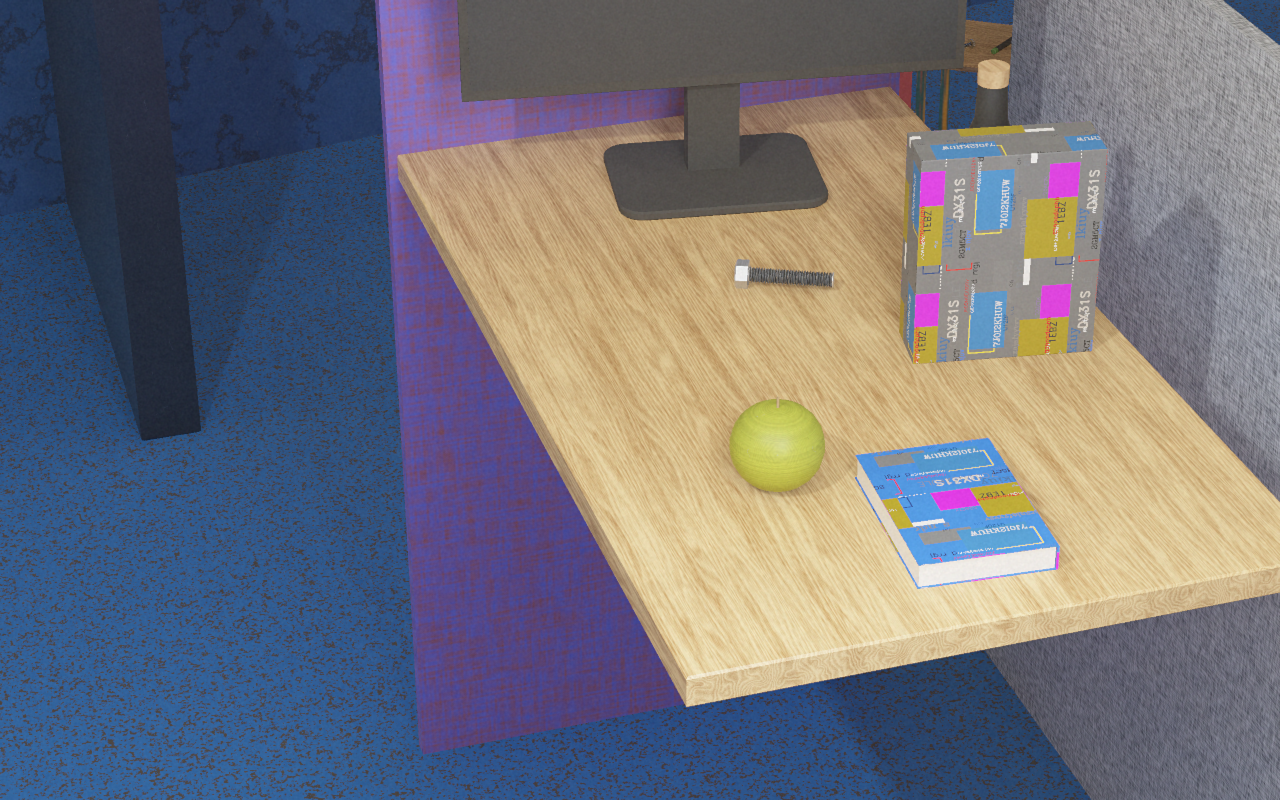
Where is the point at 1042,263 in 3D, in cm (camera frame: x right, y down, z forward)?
(37.2, -12.6, 269.0)

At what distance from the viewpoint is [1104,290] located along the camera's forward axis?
3178mm

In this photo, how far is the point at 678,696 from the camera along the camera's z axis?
3.609 meters

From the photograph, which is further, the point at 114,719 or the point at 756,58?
the point at 114,719

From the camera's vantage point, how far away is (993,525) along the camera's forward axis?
2442 mm

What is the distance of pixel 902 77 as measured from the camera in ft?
12.718

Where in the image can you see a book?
(955, 513)

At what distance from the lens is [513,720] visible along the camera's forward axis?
3.550m

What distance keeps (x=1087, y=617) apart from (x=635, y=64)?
0.875 m

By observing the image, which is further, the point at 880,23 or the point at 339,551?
the point at 339,551

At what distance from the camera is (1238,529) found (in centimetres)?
247.8

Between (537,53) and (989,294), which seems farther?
(537,53)

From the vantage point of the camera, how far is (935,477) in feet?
8.232

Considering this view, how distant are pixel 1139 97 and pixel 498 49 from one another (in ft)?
2.185

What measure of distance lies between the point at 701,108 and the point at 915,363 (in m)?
0.453

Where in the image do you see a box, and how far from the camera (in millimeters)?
(1001, 241), 2673 millimeters

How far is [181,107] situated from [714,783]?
188.5 cm

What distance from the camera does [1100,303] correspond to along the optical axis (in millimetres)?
3194

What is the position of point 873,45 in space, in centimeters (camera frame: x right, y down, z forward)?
(24.2, -36.7, 301.5)
